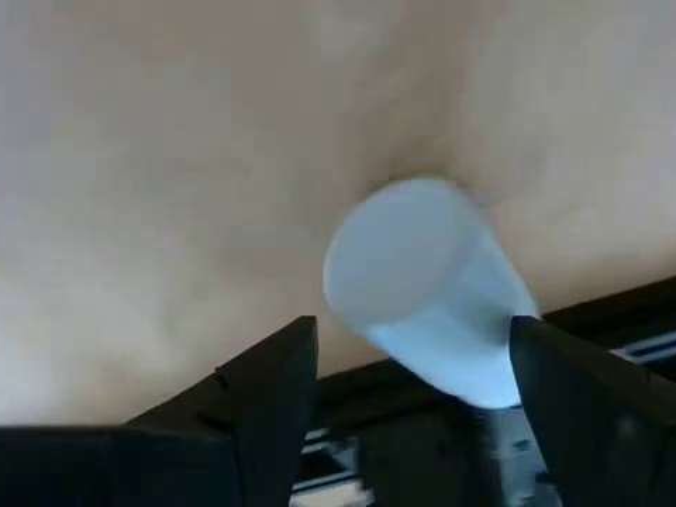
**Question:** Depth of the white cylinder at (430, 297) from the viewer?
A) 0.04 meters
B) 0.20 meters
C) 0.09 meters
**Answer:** C)

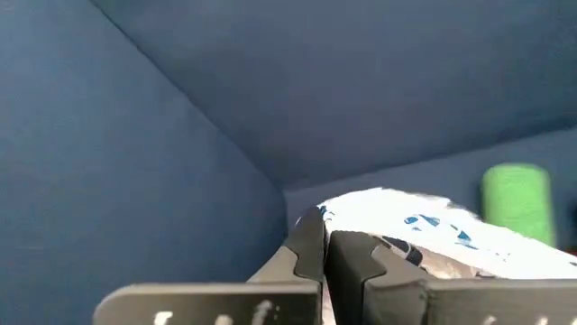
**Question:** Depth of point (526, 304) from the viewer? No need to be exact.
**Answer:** 0.04 meters

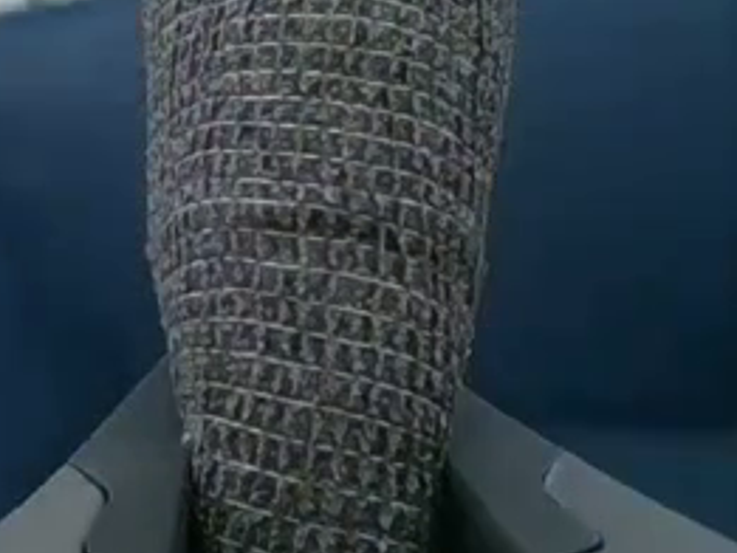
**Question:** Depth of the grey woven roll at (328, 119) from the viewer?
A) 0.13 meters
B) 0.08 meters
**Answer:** B)

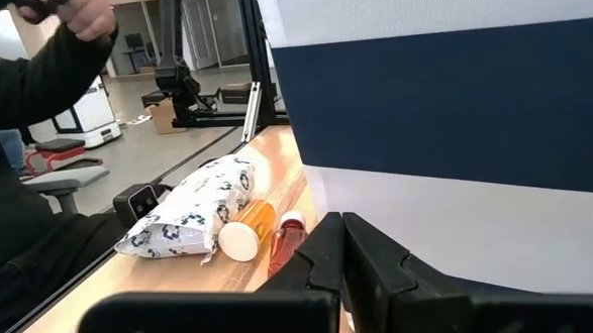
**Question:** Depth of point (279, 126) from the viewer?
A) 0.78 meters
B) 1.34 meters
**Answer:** A)

